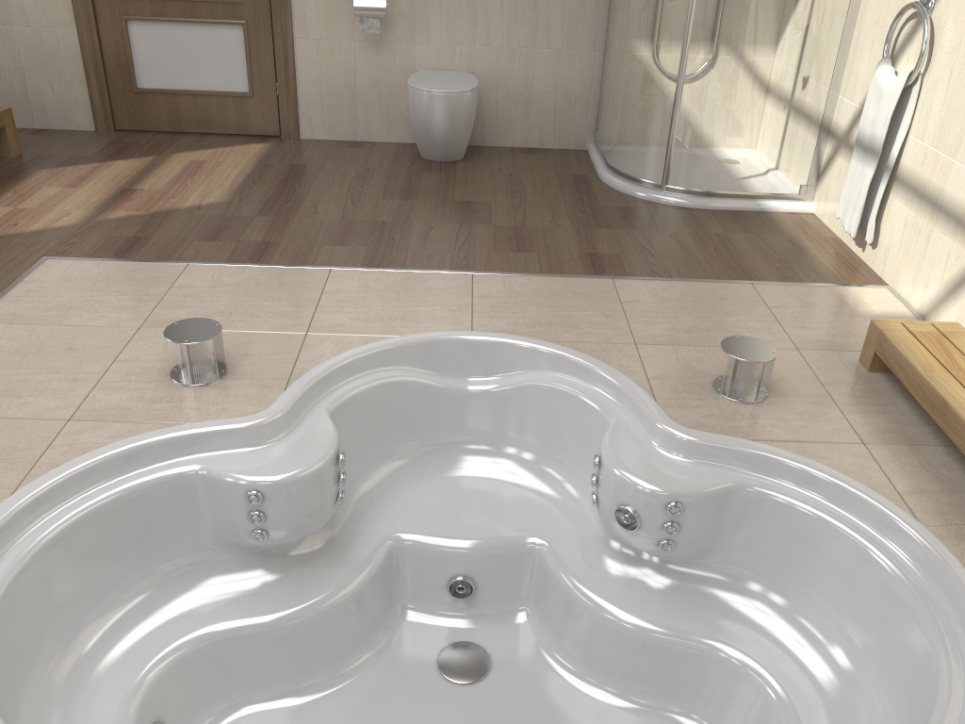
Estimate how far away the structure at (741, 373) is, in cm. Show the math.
Opposite edges: (751, 336), (738, 401)
Actual size ≈ 18.3 cm
Size in the image = √((751 - 738)² + (401 - 336)²) = 66 px
Focal length ≈ 840 px
Distance from the camera = focal length · actual size / size in the image = 840 · 18.3 / 66 = 232.9 cm
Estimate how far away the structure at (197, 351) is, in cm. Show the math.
Opposite edges: (194, 317), (194, 386)
Actual size ≈ 18.6 cm
Size in the image = 386 - 317 = 69 px
Distance from the camera = focal length · actual size / size in the image = 840 · 18.6 / 69 = 226.4 cm
